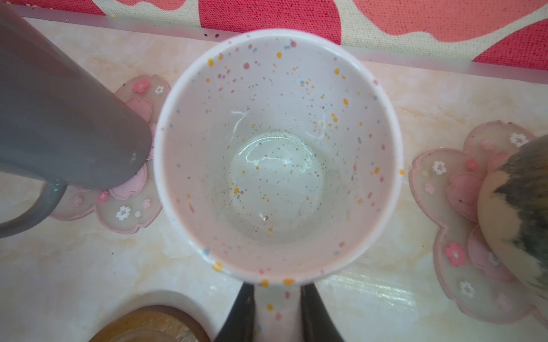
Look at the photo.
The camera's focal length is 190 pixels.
<question>Work out how far pixel (132, 79) is from the camera's viewpoint. Round it. Say it as you would aloud.</question>
<answer>eight inches</answer>
<question>Give me the range from the camera to pixel (445, 158). Round it. Say it as you would aloud.</question>
<answer>seven inches</answer>
<question>Check whether the distance from the camera to pixel (444, 126) exceeds 14 inches. Yes or no?</question>
<answer>no</answer>
<question>closest to cam between pixel (54, 205) and pixel (72, 197)?</question>
<answer>pixel (54, 205)</answer>
